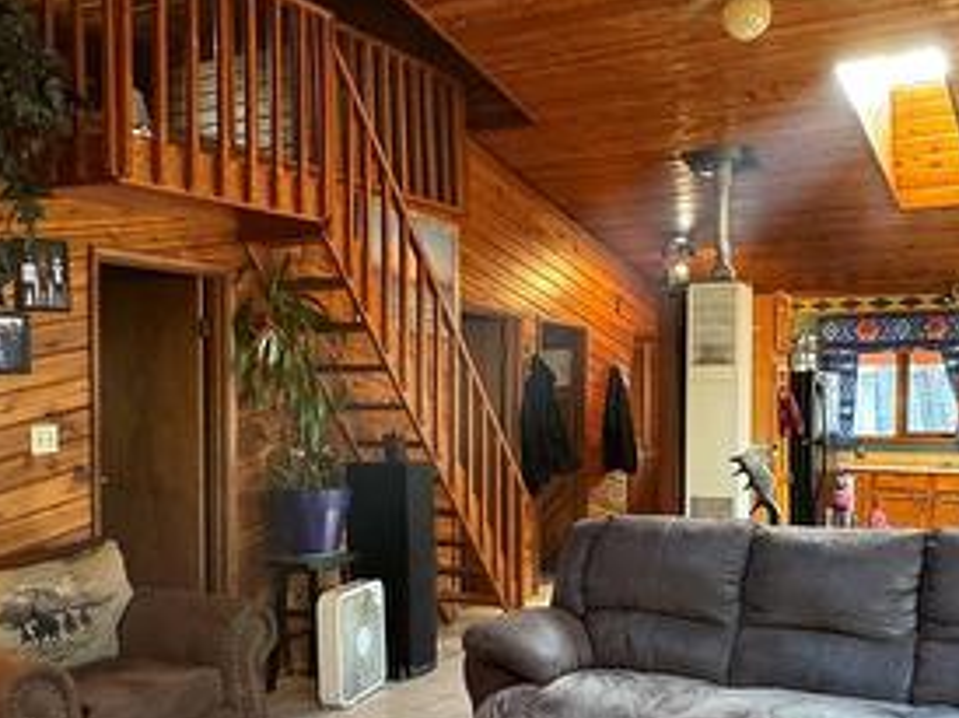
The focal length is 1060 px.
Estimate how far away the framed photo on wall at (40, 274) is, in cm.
405.9
